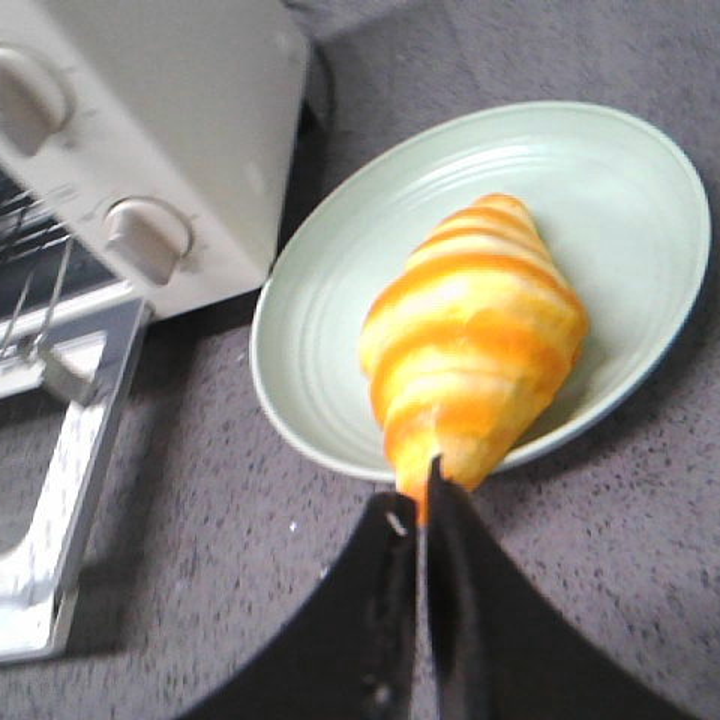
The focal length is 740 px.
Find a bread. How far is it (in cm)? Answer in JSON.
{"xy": [471, 335], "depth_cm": 23.4}
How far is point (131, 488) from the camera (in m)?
0.348
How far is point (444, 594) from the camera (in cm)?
9.7
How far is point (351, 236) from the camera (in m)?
0.368
